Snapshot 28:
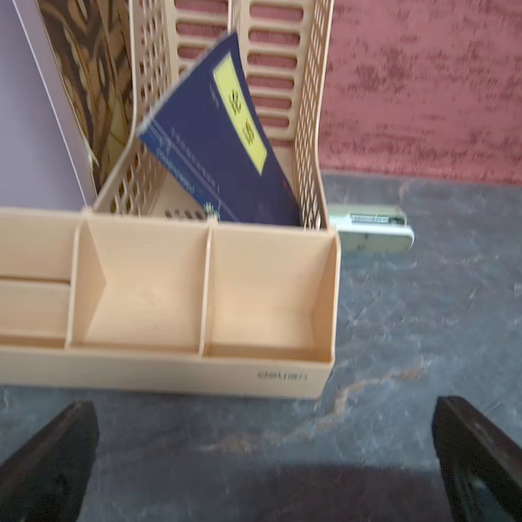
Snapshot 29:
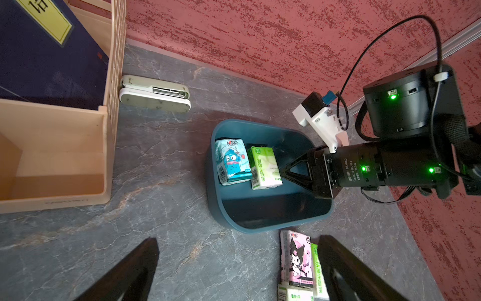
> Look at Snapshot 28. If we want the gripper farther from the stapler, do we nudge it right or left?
left
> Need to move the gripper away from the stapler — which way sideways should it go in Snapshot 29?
right
